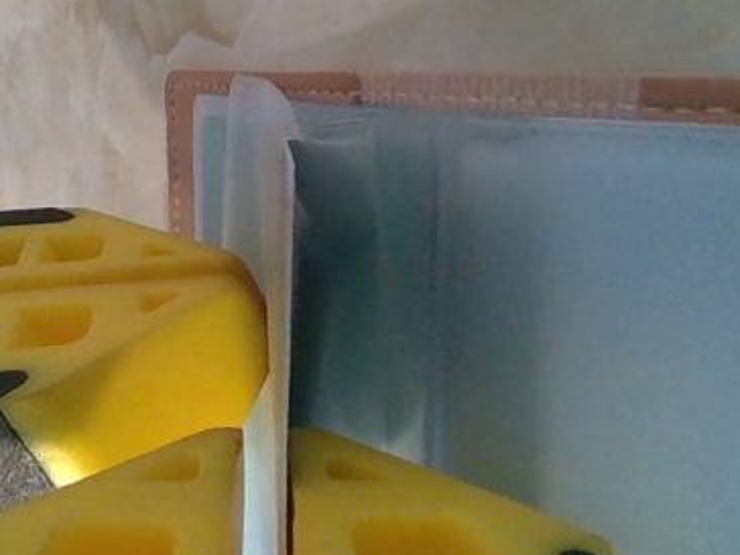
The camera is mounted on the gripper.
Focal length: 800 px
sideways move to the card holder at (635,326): right 4 centimeters
